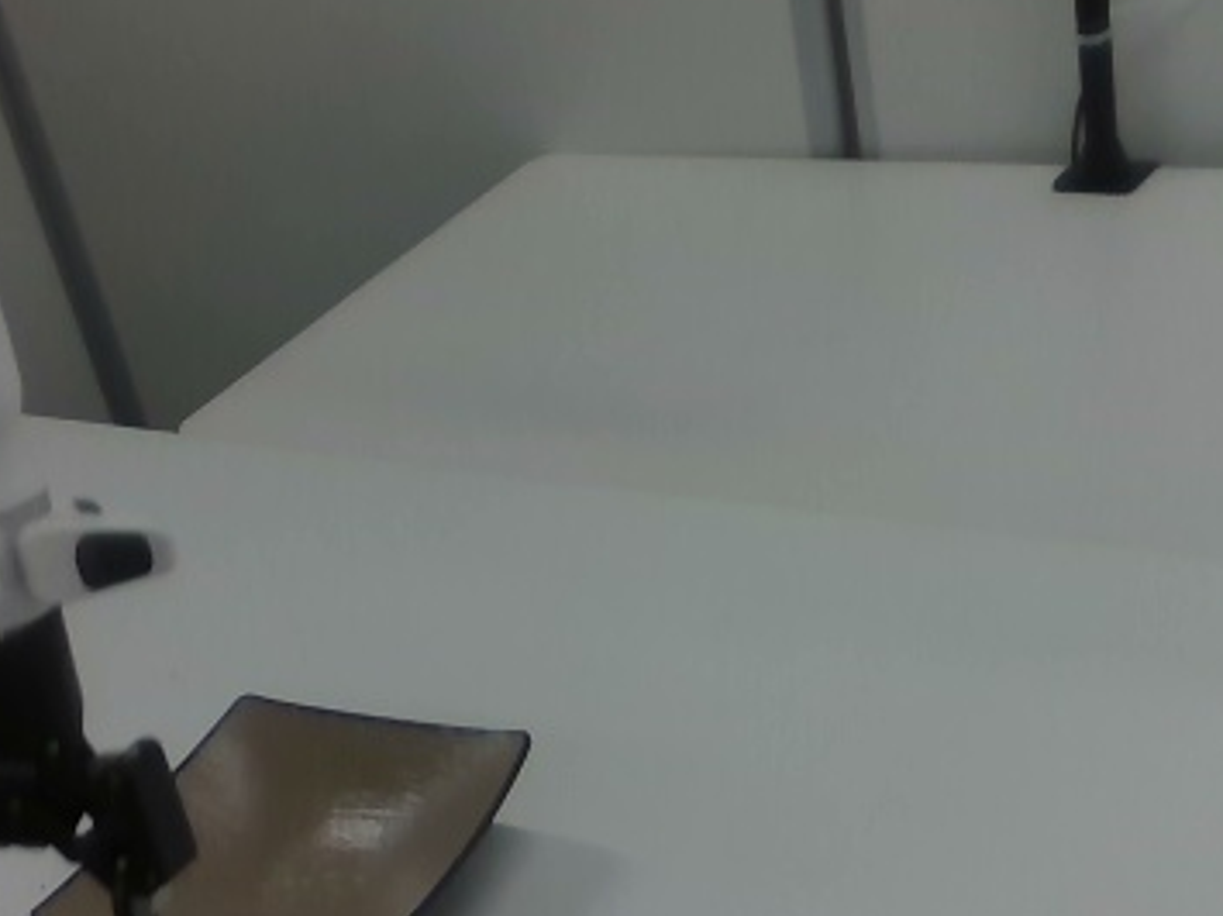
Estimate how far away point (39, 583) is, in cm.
86.4
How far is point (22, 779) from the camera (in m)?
0.91
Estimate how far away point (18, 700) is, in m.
0.88
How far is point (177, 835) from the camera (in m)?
0.92
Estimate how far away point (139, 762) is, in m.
0.90
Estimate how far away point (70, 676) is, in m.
0.90
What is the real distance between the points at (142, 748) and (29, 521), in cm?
11.1
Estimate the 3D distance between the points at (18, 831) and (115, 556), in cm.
13.4
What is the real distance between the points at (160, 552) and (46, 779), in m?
0.11
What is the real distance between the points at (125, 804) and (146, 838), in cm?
1.8
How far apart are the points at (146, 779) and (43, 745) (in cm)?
4.6
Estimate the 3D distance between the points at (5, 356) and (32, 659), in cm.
12.7
